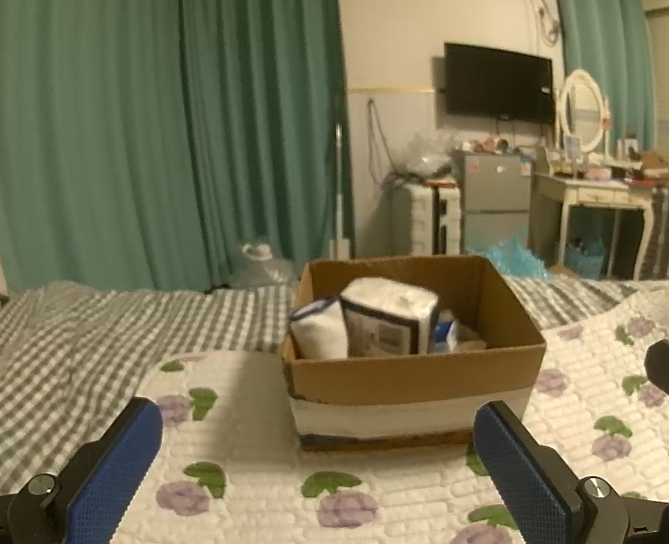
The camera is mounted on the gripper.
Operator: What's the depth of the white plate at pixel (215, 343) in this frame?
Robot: I can't spot any white plate.
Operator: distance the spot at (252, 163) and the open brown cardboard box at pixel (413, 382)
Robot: 204 centimetres
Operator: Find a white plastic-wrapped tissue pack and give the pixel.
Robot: (391, 315)
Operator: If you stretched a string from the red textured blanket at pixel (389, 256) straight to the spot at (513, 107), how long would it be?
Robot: I'd need a view that shows the red textured blanket, and this one doesn't.
